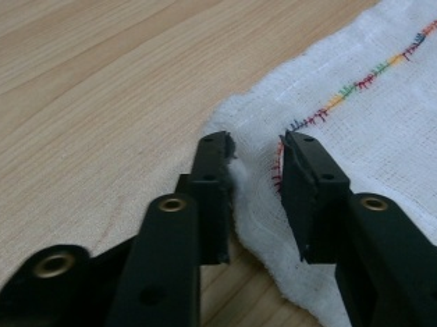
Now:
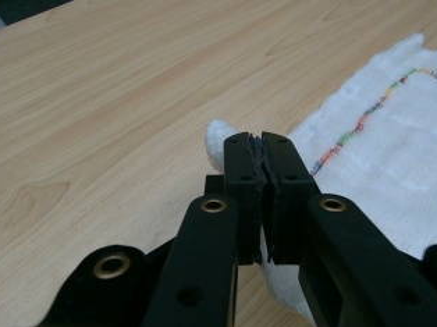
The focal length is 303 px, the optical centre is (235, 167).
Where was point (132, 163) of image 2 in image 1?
[88, 94]
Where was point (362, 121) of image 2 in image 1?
[415, 45]
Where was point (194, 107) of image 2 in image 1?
[179, 20]
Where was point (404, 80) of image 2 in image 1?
out of view
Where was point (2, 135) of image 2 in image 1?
out of view
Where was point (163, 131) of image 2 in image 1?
[134, 51]
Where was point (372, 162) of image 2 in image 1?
[431, 99]
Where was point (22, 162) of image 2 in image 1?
out of view
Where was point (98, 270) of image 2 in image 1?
on the gripper
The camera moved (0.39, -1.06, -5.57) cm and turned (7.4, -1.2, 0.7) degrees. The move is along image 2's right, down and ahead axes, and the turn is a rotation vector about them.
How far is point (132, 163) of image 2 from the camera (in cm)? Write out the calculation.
Same point in image 1: (88, 94)
Lens distortion: small
Corrected for the turn = (88, 94) rotated by (-7.4, 1.2, -0.7) degrees = (98, 137)
Shift in x = 98 − 132 = -34 px
Pixels from centre = 98 − 235 = -137 px
Depth = (focal length × move right − pixels from centre × move ahead) ÷ shift = (303 × 0.39 − (-137) × (-5.57)) ÷ (-34) = (118.17 − 763.09) ÷ (-34) = -644.92 ÷ (-34) = 19.0 cm
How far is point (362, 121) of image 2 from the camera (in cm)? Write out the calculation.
Same point in image 1: (415, 45)
Lens distortion: small
Corrected for the turn = (415, 45) rotated by (-7.4, 1.2, -0.7) degrees = (415, 85)
Shift in x = 415 − 362 = 53 px
Pixels from centre = 415 − 235 = 180 px
Depth = (focal length × move right − pixels from centre × move ahead) ÷ shift = (303 × 0.39 − 180 × (-5.57)) ÷ 53 = (118.17 − (-1002.6)) ÷ 53 = 1120.77 ÷ 53 = 21.1 cm
